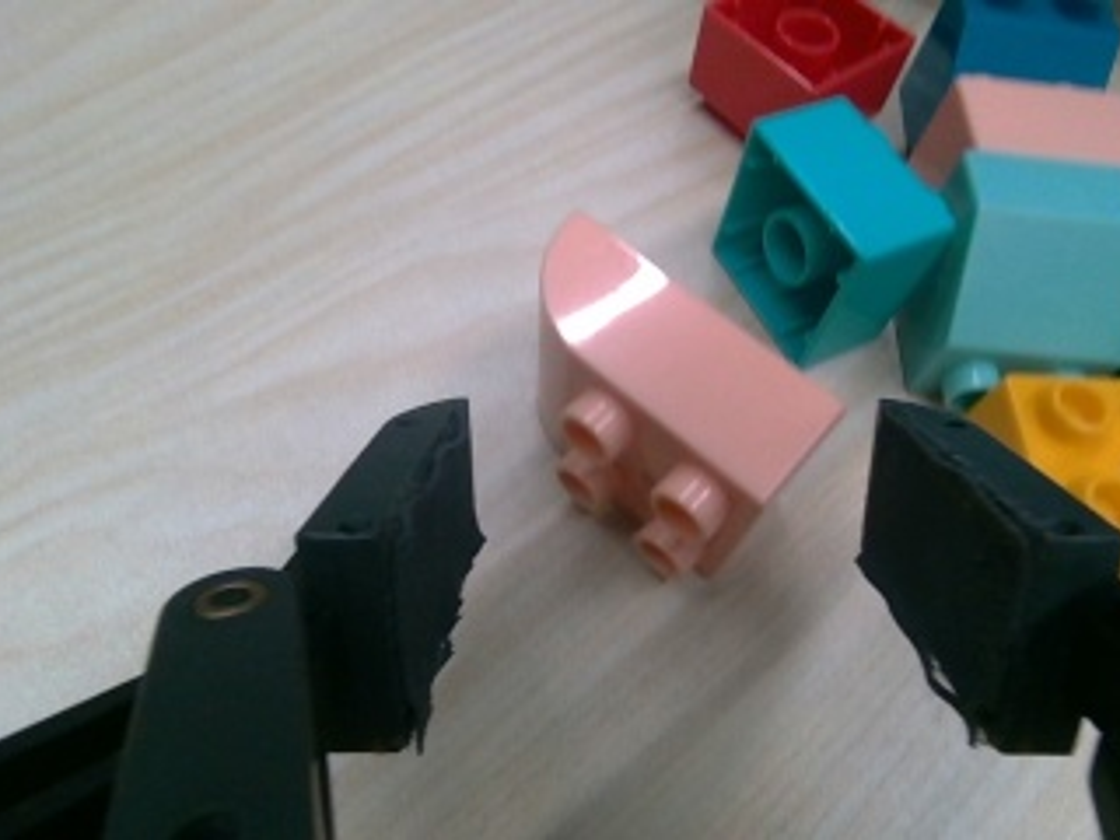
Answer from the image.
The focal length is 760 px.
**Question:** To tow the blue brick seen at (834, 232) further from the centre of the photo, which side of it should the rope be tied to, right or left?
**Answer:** right

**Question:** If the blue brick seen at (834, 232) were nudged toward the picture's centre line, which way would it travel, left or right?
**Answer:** left

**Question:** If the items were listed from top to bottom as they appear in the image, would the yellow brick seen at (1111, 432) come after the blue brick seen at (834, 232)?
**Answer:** yes

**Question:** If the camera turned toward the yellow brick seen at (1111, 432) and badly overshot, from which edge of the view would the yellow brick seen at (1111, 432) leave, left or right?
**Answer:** left

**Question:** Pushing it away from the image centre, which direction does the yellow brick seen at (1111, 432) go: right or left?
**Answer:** right

